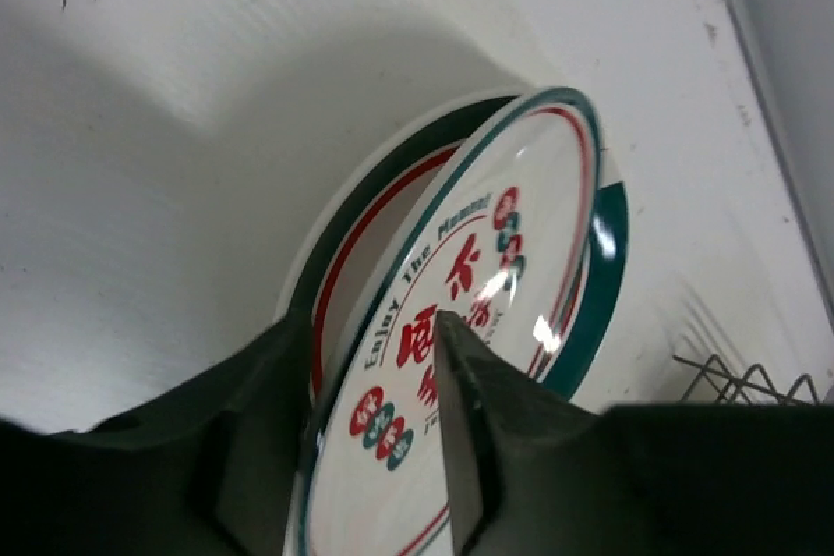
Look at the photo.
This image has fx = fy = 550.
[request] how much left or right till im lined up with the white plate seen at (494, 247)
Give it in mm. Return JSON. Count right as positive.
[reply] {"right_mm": 45}
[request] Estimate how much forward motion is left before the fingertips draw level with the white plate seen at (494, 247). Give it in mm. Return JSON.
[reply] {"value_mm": 54}
